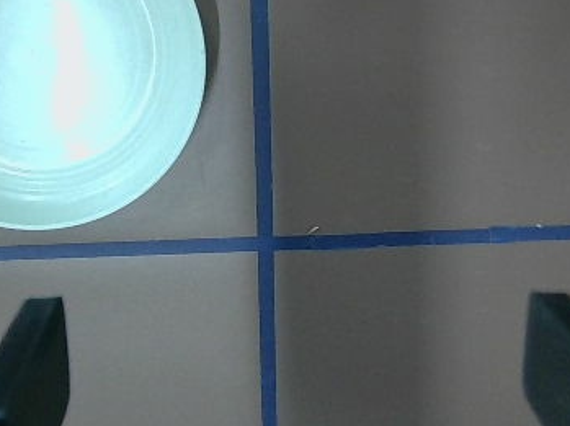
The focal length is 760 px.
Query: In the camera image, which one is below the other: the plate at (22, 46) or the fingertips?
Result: the fingertips
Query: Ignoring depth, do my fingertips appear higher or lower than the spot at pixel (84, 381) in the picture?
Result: higher
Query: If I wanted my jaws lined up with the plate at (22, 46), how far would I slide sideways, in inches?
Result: left: 5.5
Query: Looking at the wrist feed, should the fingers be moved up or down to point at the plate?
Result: up
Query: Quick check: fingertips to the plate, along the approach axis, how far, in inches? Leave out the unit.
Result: 10.9
